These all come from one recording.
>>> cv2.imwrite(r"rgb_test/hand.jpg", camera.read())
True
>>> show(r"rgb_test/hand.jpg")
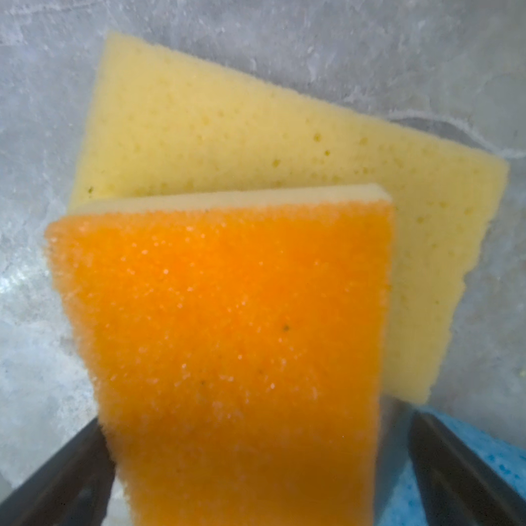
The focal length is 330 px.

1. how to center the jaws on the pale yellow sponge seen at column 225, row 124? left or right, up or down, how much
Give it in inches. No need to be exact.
1 inch to the left / 3 inches up.
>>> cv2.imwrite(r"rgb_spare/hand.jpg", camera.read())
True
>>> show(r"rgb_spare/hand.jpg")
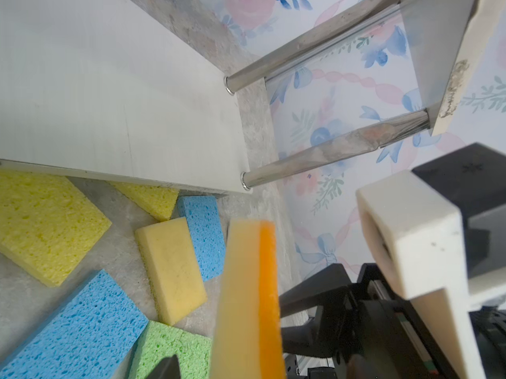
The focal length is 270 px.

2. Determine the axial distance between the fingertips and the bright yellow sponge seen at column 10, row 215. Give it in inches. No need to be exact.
5 inches.
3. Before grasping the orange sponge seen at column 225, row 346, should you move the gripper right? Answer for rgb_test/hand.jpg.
No.
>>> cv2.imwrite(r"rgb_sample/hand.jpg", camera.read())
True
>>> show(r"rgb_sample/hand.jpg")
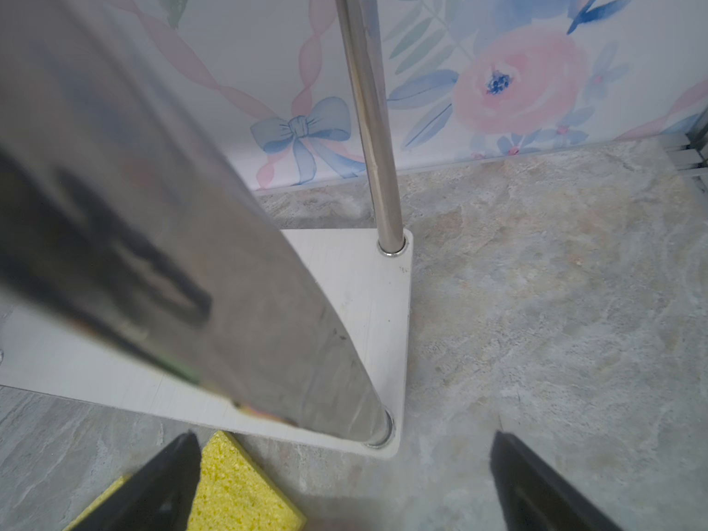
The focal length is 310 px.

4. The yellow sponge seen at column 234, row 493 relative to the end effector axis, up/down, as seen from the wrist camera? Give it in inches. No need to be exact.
8 inches down.
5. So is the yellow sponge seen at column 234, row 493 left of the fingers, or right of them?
Left.
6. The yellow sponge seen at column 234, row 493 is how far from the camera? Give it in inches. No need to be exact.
11 inches.
